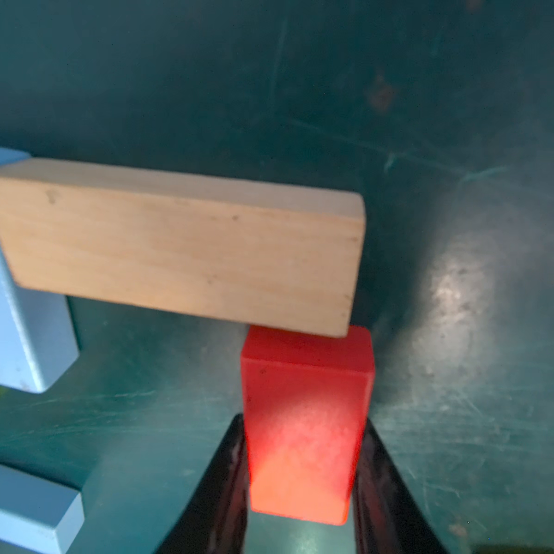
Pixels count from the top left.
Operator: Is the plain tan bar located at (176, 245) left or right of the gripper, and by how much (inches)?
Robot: 1.0 left
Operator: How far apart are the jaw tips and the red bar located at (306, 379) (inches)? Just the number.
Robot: 1.6
